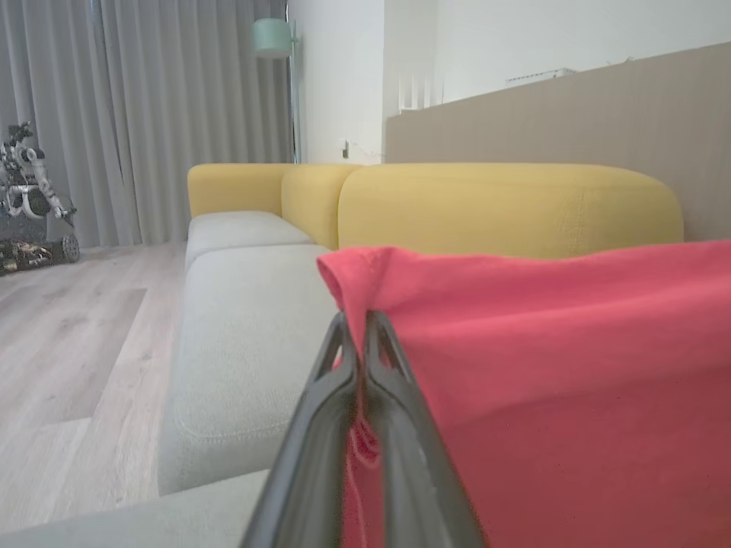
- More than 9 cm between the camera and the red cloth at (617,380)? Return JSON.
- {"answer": true}
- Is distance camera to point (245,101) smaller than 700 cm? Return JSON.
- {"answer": true}
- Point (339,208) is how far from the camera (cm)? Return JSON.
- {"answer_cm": 156.5}
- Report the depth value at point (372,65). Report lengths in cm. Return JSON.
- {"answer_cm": 185.4}
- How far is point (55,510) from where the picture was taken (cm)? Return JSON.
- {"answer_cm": 71.4}
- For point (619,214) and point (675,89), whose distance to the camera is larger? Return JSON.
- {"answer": "point (675,89)"}
